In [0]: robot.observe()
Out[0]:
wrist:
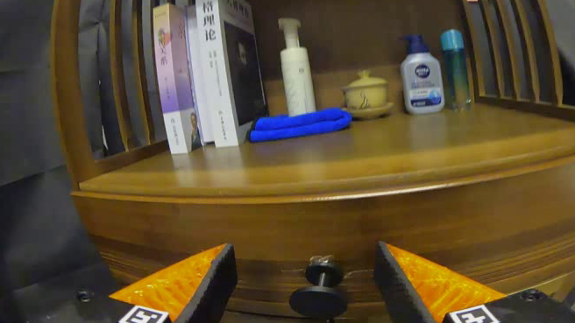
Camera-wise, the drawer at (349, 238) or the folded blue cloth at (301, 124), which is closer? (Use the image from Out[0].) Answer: The drawer.
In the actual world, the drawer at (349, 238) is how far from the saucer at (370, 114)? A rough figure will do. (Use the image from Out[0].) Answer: 0.29 meters.
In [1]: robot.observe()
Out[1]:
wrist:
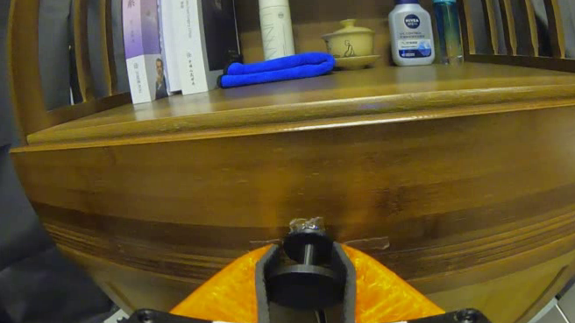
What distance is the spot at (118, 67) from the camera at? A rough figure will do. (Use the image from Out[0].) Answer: 0.33 meters.
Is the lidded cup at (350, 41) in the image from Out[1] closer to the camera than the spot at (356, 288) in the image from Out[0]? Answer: No.
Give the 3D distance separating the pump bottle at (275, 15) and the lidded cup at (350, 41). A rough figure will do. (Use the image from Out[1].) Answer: 0.11 meters.
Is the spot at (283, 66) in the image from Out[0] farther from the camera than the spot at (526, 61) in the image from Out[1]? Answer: Yes.
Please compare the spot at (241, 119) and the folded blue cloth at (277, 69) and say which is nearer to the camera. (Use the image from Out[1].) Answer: The spot at (241, 119).
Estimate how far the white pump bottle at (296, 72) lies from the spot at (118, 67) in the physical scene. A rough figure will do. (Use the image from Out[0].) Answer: 0.27 meters.
